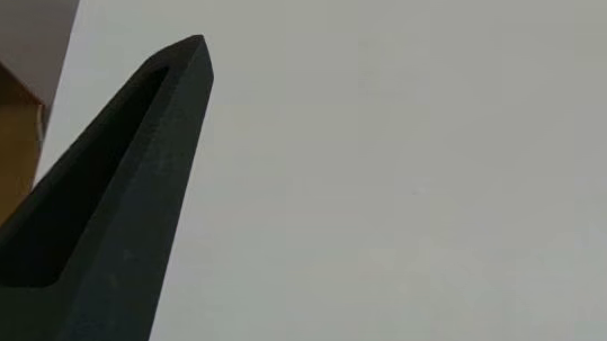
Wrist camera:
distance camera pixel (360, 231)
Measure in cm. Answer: approximately 44.0 cm
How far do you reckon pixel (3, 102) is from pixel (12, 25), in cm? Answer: approximately 33.2 cm
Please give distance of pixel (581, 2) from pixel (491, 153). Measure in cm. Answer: approximately 13.4 cm
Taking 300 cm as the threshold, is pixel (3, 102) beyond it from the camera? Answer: no
